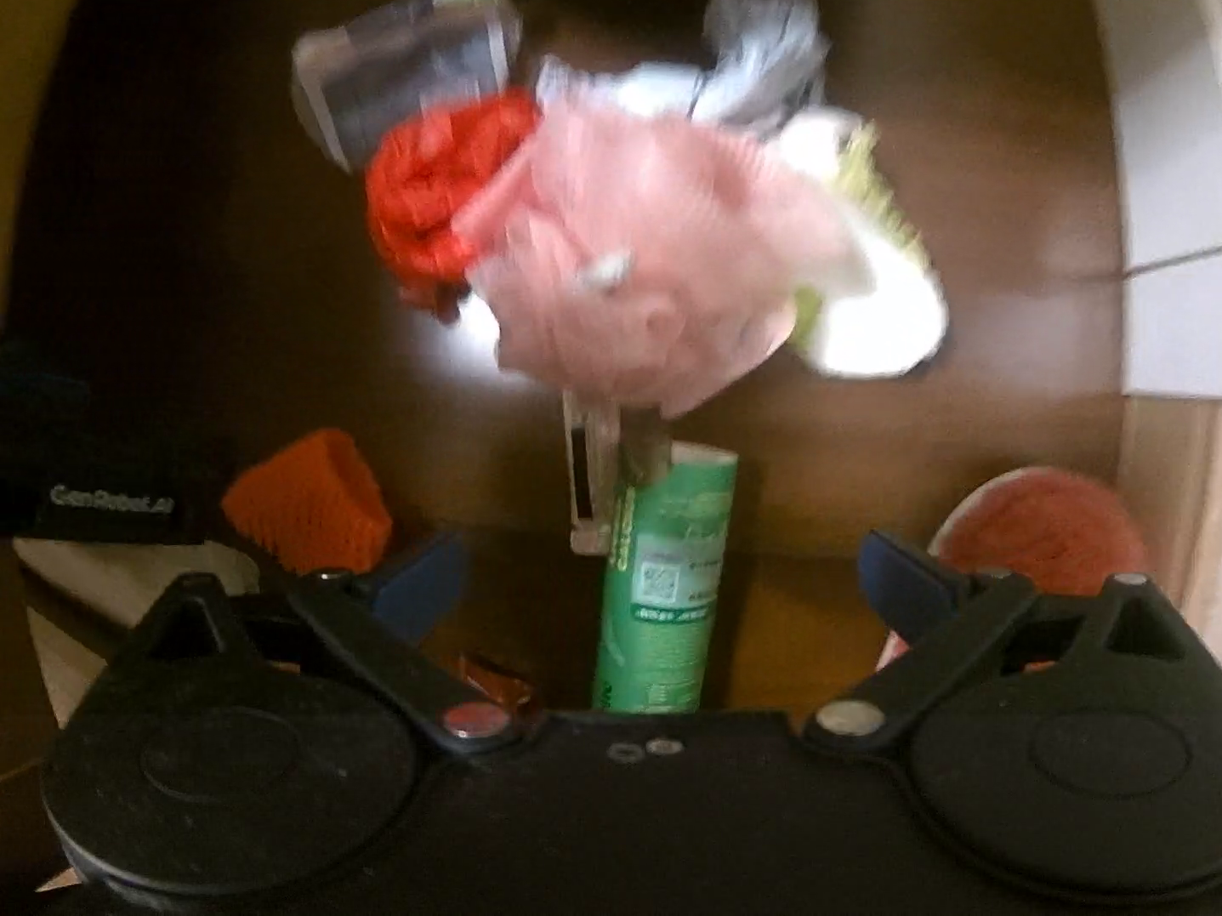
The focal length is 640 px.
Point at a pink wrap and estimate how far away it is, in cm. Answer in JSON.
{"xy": [639, 269], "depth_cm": 20.1}
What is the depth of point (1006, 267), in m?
0.270
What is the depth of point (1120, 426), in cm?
26.3
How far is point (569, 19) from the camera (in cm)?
28.6
